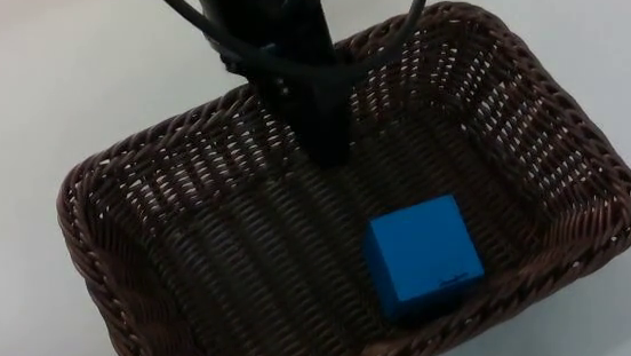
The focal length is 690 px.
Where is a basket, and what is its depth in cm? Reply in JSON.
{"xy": [214, 244], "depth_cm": 43.8}
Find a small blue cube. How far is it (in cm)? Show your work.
Pixel: (420, 252)
Opposite edges: (371, 274), (471, 241)
Span in the image = √((471 − 371)² + (274 − 241)²) = 105 px
Actual span ≈ 6.0 cm
Depth = focal length × actual span ÷ span in the image = 690 × 6.0 ÷ 105 = 39.4 cm
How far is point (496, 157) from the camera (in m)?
0.459
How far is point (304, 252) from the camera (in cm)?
43.6
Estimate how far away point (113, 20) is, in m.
0.512
